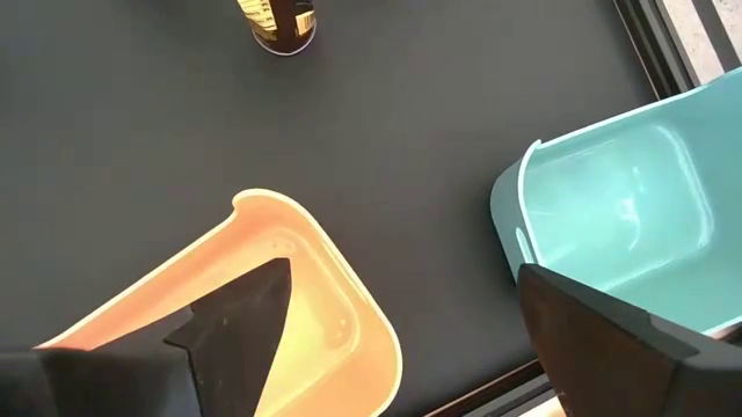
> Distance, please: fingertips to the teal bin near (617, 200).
approx. 27.7 cm
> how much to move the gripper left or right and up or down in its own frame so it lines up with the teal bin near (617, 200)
right: 19.1 cm, down: 4.5 cm
